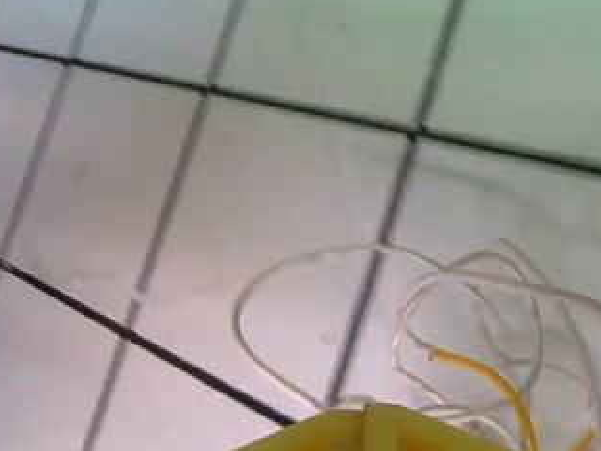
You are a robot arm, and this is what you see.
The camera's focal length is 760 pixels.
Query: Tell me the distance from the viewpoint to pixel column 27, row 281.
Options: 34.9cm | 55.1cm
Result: 34.9cm
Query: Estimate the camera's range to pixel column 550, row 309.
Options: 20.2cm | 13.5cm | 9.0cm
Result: 20.2cm
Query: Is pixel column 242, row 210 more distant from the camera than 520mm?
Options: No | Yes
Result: No
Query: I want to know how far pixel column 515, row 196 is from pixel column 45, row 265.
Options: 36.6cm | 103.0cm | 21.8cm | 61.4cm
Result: 21.8cm
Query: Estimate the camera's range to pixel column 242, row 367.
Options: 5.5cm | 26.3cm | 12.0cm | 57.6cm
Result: 26.3cm
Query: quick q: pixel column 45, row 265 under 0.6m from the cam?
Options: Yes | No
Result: Yes
